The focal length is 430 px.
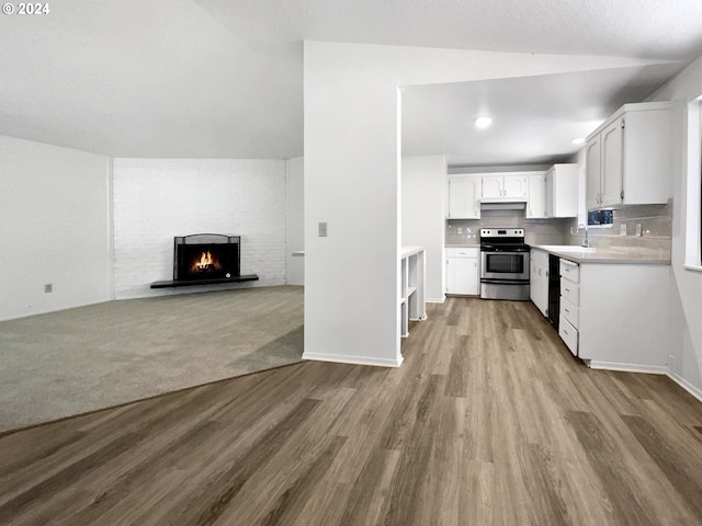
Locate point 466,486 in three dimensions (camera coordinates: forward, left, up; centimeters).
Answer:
(175, -48, -92)

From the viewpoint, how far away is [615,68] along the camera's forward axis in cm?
309

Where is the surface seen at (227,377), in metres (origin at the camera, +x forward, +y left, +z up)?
(3.12, 0.91, -0.84)

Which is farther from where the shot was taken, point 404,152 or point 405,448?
point 404,152

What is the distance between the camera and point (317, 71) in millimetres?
3432

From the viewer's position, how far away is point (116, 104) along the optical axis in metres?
4.71

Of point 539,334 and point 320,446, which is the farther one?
point 539,334

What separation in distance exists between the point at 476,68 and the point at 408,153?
10.4 feet

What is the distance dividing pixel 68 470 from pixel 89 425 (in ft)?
1.63

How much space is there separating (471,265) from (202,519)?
6.22 metres

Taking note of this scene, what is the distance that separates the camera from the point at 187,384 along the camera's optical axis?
9.80ft

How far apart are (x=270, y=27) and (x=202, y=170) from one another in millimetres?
5064

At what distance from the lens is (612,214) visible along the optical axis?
482 centimetres

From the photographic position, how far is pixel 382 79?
3.35 m

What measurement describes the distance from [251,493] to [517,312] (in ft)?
15.8

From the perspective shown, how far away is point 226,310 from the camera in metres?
5.87

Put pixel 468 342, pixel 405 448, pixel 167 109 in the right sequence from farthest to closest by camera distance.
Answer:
1. pixel 167 109
2. pixel 468 342
3. pixel 405 448

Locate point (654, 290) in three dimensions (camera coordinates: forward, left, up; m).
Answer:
(3.22, -2.30, -0.21)

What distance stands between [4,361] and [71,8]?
9.30 ft

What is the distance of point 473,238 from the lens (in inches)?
304

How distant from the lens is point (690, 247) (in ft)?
9.76

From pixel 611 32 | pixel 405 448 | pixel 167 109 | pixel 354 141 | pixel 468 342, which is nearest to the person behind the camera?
pixel 405 448

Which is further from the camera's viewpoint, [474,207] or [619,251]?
[474,207]
